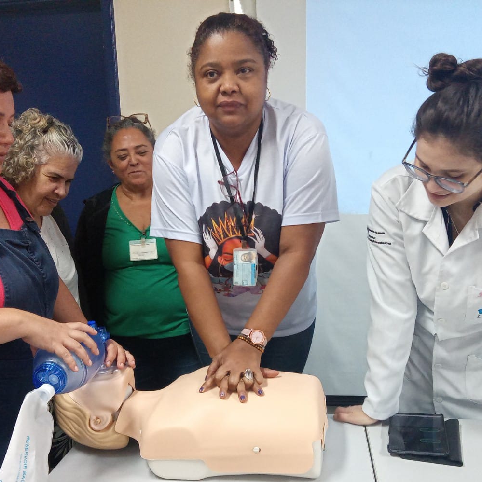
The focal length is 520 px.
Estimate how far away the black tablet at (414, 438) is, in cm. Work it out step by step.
Opposite edges: (388, 435), (446, 435)
Real size ≈ 13.9 cm
Apparent size = 446 − 388 = 58 px
Depth = focal length × real size ÷ apparent size = 520 × 13.9 ÷ 58 = 124.6 cm
